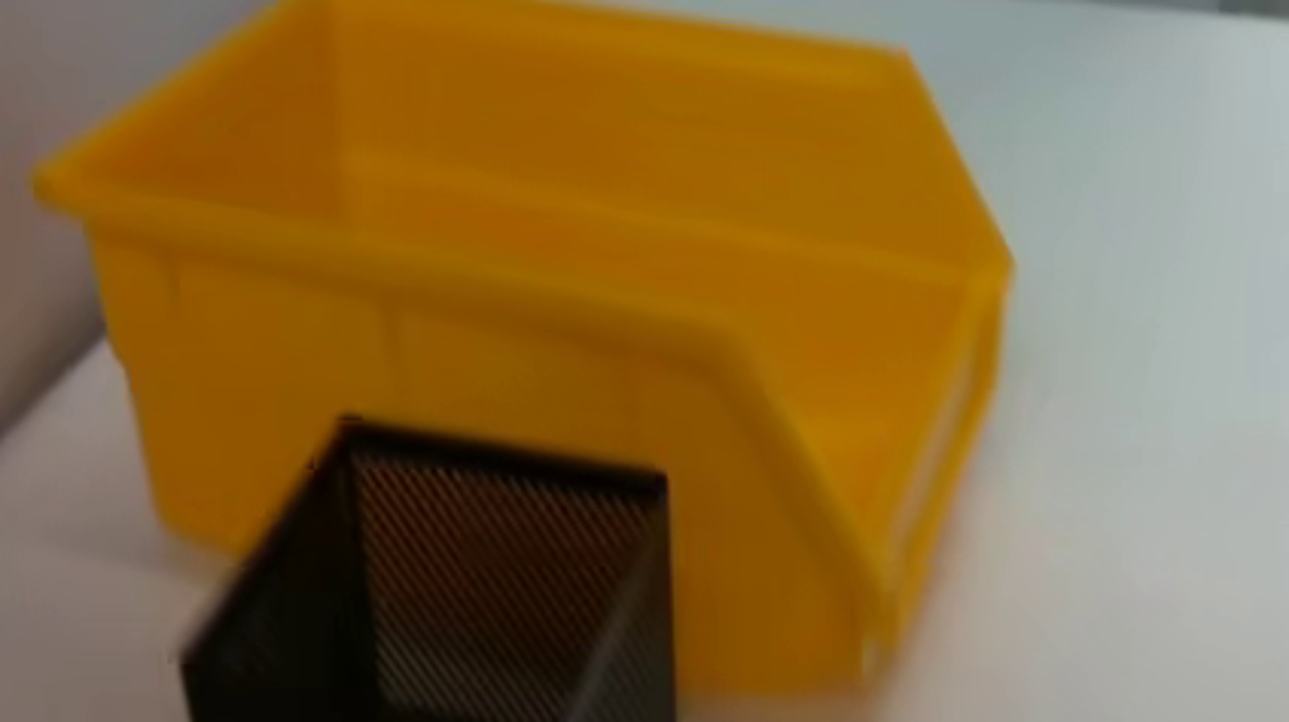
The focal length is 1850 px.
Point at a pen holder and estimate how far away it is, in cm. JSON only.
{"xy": [446, 659], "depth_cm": 40.5}
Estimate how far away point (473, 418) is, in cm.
44.1
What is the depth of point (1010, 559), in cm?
50.4
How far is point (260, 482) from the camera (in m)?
0.486
